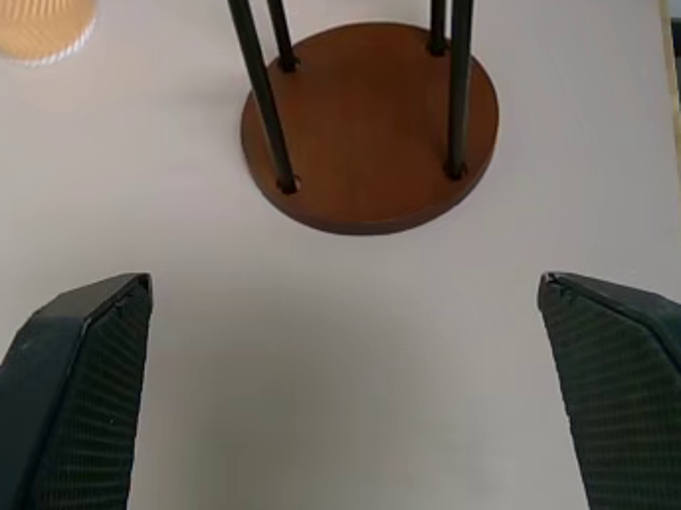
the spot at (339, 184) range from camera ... 0.303 meters
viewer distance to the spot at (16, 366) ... 0.071 meters
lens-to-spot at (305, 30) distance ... 0.355 meters
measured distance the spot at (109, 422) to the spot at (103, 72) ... 0.308 meters
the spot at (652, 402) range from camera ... 0.078 meters
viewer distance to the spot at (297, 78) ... 0.332 meters
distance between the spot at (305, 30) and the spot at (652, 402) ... 0.303 meters
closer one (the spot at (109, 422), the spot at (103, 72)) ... the spot at (109, 422)
